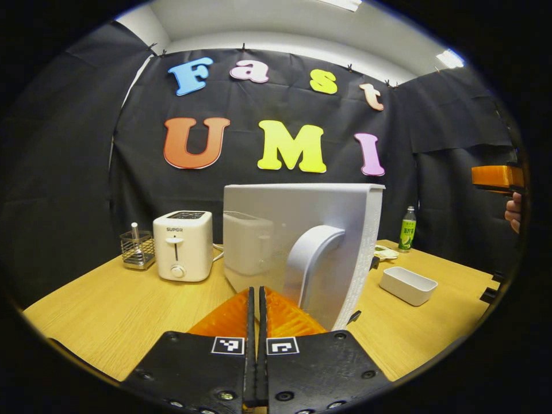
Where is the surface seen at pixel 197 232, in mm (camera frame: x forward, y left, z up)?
(353, 162, -59)

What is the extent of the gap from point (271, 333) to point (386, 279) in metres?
0.396

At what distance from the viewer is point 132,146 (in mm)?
610

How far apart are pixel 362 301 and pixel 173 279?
0.415 m

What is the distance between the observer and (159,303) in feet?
0.804

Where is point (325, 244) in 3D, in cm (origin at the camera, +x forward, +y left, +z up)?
(12.3, -3.5, -2.9)

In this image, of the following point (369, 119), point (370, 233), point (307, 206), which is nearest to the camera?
point (370, 233)

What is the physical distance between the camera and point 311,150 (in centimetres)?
87.7

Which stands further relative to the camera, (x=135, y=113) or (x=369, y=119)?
(x=369, y=119)

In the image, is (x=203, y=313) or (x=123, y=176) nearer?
(x=203, y=313)

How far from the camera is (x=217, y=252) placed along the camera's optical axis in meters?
0.585

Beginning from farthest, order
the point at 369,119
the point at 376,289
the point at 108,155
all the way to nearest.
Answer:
the point at 369,119 → the point at 108,155 → the point at 376,289

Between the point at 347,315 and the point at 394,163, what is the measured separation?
1131 mm

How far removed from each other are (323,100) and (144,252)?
1167 millimetres

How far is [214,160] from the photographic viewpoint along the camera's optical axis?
0.758 metres

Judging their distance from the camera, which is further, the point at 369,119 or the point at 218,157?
the point at 369,119

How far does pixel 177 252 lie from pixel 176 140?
24.90 inches

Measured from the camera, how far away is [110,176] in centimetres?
56.6

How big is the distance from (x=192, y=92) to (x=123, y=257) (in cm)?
91.2

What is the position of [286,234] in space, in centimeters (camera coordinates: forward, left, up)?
(17.8, -1.1, -3.1)

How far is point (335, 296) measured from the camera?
124 mm

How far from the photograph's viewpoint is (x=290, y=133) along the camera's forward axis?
854 mm

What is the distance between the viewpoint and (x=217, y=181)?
30.01 inches
